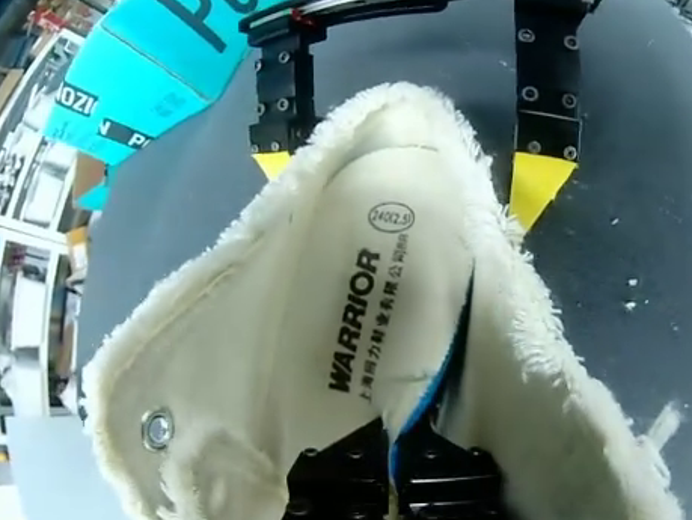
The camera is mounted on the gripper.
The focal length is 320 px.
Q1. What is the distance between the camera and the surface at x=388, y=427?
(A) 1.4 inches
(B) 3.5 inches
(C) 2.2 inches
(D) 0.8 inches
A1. B

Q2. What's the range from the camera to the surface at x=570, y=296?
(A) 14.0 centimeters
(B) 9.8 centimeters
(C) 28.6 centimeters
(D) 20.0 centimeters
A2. B

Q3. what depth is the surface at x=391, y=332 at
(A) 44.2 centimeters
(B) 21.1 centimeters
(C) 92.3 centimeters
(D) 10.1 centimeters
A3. D

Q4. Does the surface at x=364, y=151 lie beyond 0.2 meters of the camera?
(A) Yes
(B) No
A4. B

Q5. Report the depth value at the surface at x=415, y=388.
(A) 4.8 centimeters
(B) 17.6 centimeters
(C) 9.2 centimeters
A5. C

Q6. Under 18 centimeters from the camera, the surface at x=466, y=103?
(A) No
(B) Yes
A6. B

